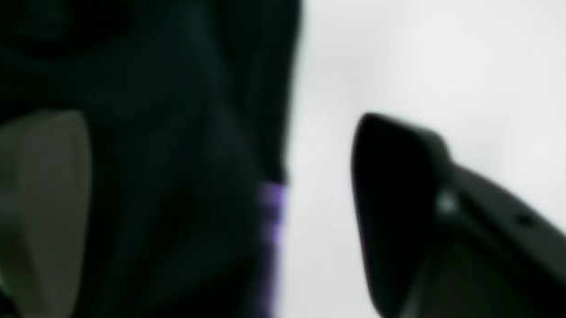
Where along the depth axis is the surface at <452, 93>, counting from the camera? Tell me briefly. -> About 0.237 m from the camera.
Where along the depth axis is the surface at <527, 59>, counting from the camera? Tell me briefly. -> About 0.250 m from the camera.
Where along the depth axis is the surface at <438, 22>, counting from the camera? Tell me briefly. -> About 0.248 m from the camera.
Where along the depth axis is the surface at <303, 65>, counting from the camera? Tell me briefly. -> About 0.228 m from the camera.
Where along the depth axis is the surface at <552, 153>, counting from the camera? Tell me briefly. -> About 0.236 m from the camera.
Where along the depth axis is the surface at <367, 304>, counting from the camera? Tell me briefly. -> About 0.202 m from the camera.
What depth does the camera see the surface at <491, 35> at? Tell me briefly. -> About 0.251 m from the camera.
